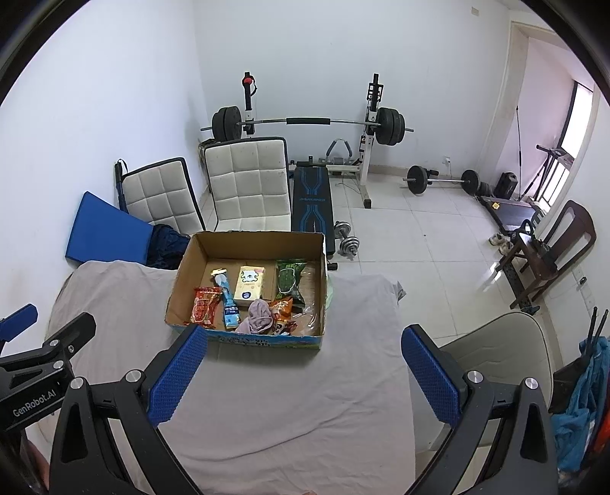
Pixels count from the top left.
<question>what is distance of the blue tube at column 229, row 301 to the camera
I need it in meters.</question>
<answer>Roughly 0.531 m</answer>
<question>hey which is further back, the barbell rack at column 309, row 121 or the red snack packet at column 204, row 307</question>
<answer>The barbell rack</answer>
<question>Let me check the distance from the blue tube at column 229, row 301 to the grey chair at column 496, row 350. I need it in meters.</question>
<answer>Roughly 0.760 m</answer>
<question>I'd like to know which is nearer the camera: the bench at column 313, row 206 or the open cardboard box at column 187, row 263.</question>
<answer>The open cardboard box</answer>
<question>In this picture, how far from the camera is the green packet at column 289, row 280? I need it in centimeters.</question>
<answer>Roughly 54.1 cm</answer>
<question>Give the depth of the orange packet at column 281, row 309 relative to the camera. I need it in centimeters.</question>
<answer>Roughly 49.4 cm</answer>
